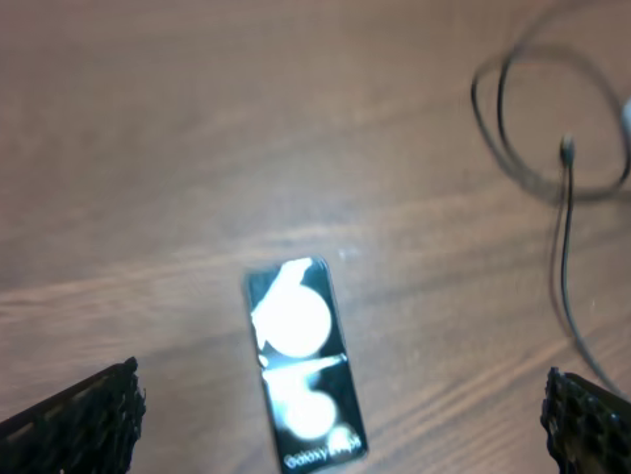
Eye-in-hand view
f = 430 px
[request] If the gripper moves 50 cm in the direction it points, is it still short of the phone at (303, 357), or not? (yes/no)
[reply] no
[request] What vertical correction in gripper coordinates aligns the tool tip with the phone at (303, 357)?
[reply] You'd move 6.6 in down.
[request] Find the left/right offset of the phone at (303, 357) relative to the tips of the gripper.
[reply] My estimate is 1.4 in to the left.
